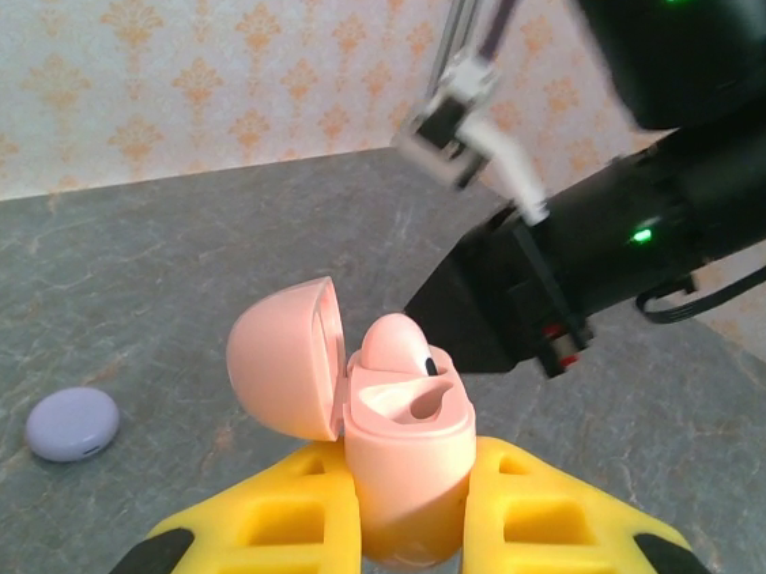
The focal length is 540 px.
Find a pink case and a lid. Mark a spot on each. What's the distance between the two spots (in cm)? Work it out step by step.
Pink case: pixel (393, 442), depth ≈ 7.2 cm
Lid: pixel (285, 348), depth ≈ 7.4 cm
Gap in the image plane ≈ 1.9 cm
Depth gap = 7.4 - 7.2 = 0.2 cm
Total distance = √(gap in the image plane² + depth gap²) = √(1.9² + 0.2²) = 1.9 cm
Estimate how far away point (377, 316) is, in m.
0.506
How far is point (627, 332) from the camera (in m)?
0.598
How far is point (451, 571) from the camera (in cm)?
32.6
